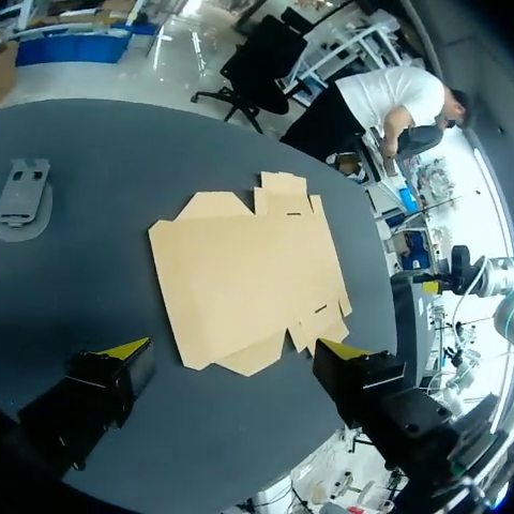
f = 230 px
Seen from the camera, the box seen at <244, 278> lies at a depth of 0.33 m.
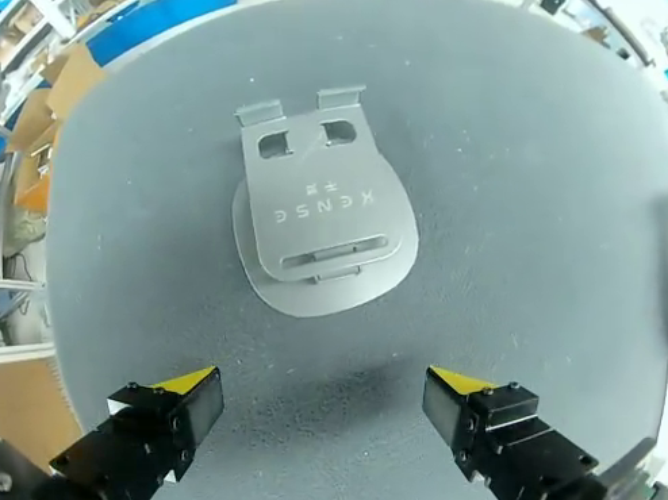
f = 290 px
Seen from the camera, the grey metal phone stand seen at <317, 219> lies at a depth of 0.11 m.
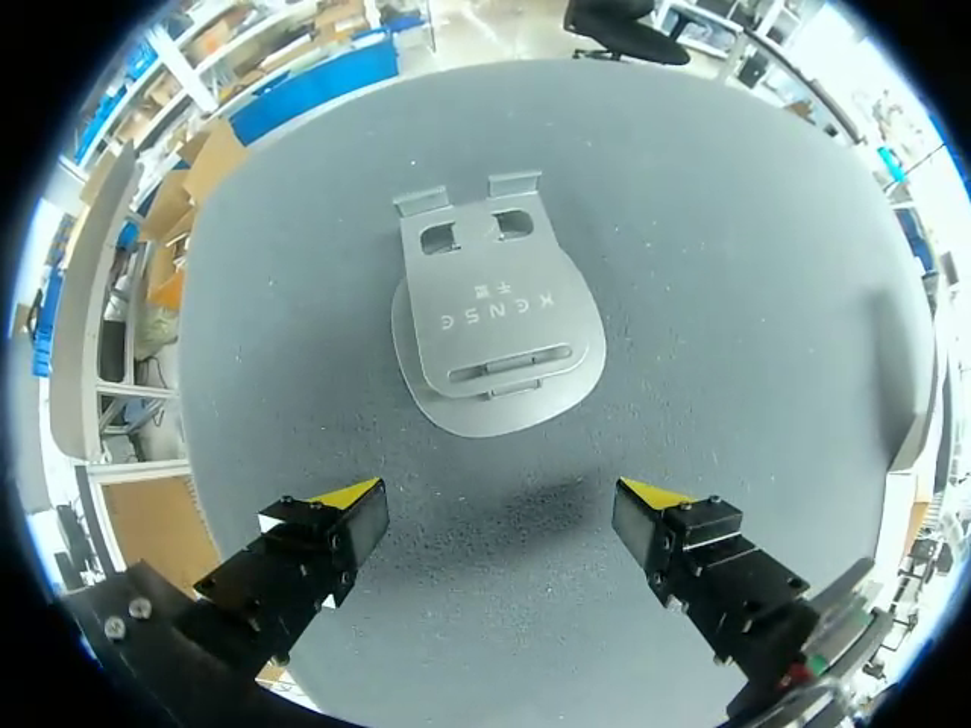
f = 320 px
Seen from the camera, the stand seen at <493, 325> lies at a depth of 0.11 m.
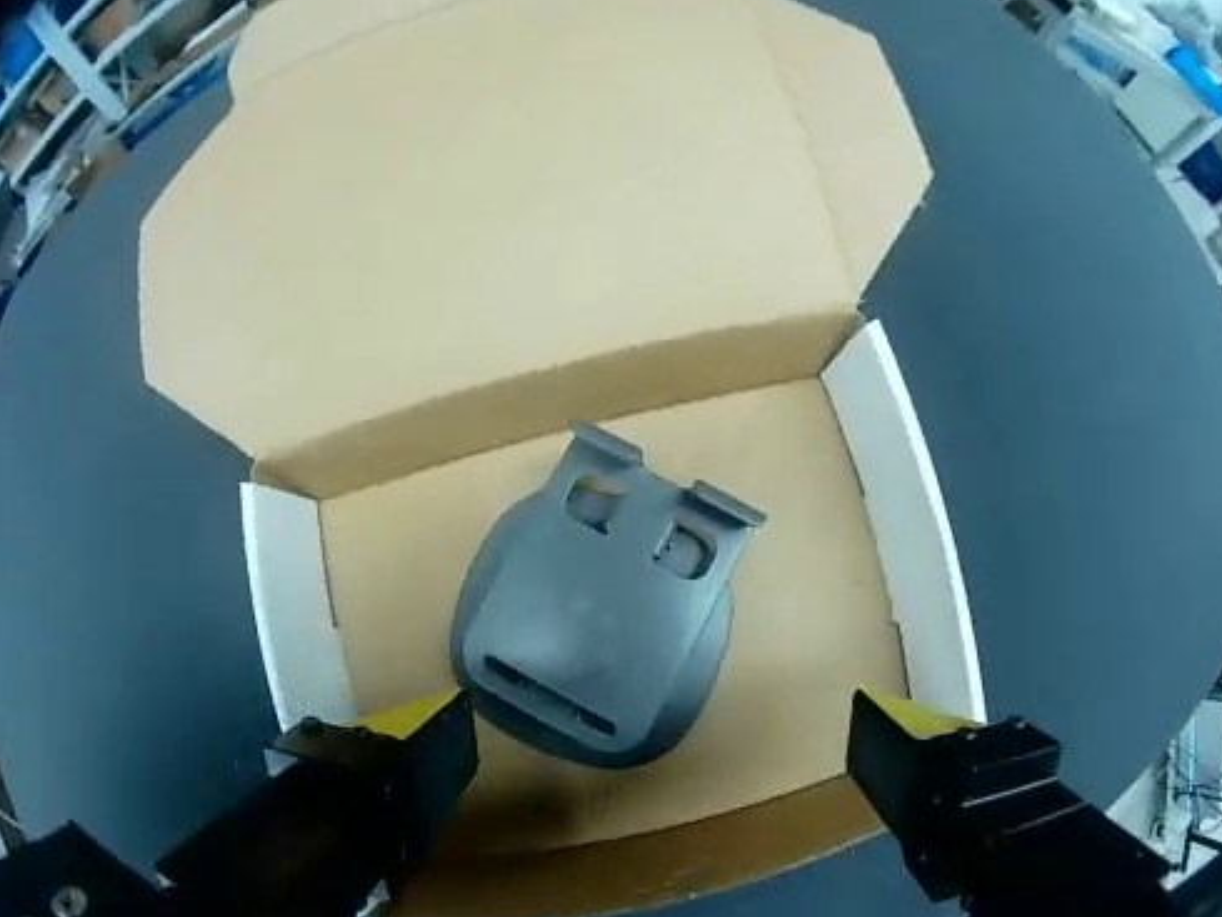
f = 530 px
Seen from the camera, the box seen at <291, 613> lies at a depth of 0.13 m.
